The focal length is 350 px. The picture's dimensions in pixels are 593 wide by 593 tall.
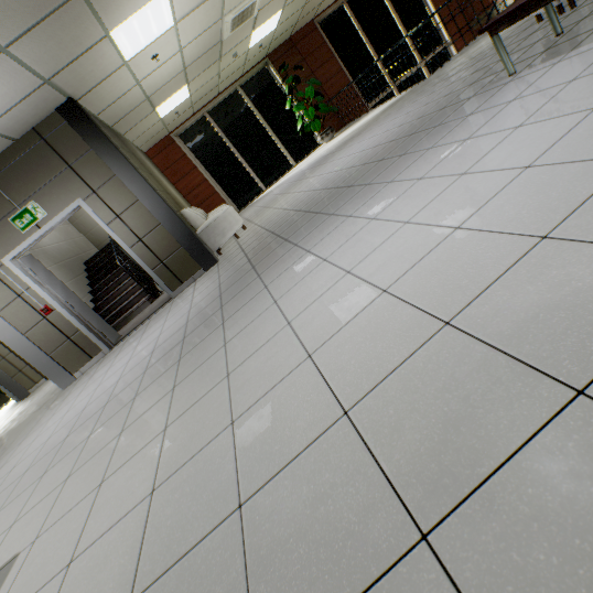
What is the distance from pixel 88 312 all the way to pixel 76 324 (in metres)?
0.47

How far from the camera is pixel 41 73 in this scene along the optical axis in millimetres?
4191

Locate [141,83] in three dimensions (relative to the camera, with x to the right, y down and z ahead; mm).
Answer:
(-2897, -4003, 6377)

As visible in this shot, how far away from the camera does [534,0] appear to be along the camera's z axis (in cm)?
264

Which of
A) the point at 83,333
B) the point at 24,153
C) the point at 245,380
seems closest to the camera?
the point at 245,380

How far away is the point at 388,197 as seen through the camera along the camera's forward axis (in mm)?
2882

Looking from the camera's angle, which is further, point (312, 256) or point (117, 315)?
point (117, 315)

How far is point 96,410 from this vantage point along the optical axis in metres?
3.71

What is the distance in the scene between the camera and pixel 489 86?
3526 millimetres

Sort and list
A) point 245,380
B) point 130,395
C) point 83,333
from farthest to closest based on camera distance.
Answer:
point 83,333 > point 130,395 > point 245,380

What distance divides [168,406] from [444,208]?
2.23 meters

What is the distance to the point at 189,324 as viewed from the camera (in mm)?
4001

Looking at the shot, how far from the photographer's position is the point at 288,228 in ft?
15.0

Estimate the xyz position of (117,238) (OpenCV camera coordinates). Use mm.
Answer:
(-2957, -973, 5802)

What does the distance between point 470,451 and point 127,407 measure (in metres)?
2.94

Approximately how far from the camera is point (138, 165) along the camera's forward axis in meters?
6.52

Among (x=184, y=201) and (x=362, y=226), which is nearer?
(x=362, y=226)

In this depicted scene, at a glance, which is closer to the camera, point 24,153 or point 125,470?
point 125,470

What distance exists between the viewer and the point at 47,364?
6068mm

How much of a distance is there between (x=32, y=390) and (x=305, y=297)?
10259 mm

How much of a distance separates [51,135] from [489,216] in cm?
621

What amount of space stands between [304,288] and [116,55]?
5034 millimetres

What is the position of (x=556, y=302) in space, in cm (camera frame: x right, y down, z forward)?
(80, 2, 108)
